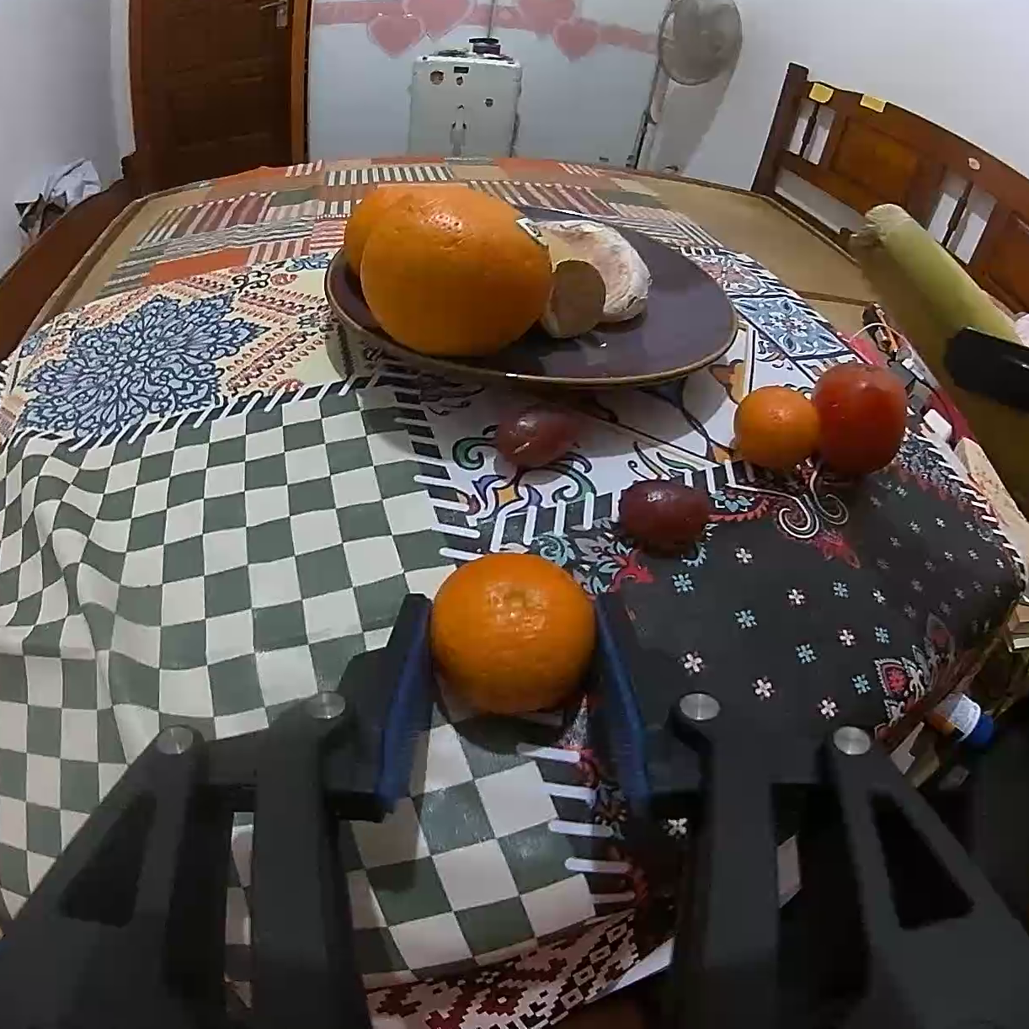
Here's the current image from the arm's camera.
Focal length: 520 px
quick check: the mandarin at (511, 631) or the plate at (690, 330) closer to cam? mandarin
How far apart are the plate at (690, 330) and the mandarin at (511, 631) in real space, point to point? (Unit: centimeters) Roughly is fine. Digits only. 18
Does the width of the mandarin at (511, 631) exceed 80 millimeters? No.
